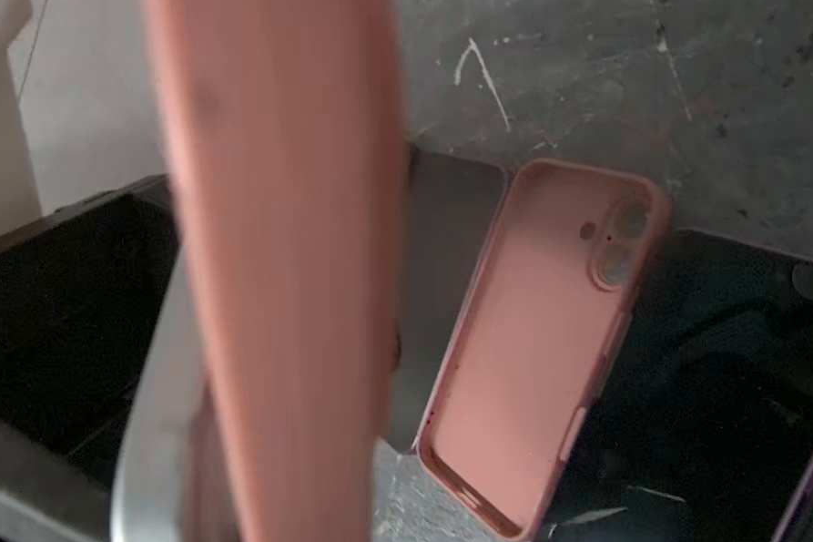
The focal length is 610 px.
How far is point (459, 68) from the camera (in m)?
0.360
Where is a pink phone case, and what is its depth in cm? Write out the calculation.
Pixel: (580, 226)
Edges: (461, 499), (605, 172)
Span in the image = sqrt((605 - 461)^2 + (499 - 172)^2) = 357 px
True span: about 15.5 cm
Depth = focal length * true span / span in the image = 610 * 15.5 / 357 = 26.5 cm
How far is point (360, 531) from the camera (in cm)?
7.0
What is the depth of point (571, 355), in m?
0.261
